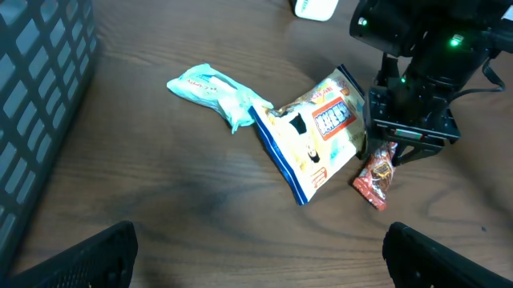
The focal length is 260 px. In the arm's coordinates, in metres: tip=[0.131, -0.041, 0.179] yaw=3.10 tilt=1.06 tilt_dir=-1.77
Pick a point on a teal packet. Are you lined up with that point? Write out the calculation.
Teal packet: at (203, 86)
Where the gripper would land, going straight down: (203, 284)
Gap right in the picture ~ -0.029 m
Gap up in the picture ~ 0.225 m
Picture right, in the arm's axes = (cos(yaw), sin(yaw)) = (cos(3.10), sin(3.10)) = (-0.999, 0.042)
Picture up, in the arm's axes = (-sin(yaw), cos(yaw)) = (-0.042, -0.999)
Move = gap right * picture right + gap up * picture up = -0.029 * (-0.999, 0.042) + 0.225 * (-0.042, -0.999) = (0.020, -0.226) m
Goal = tip + move = (0.131, -0.041) + (0.020, -0.226) = (0.151, -0.267) m
Distance to move = sqrt(0.020**2 + (-0.226)**2) = 0.227 m
Lined up (within 0.02 m)? 0.227 >= 0.02, so no
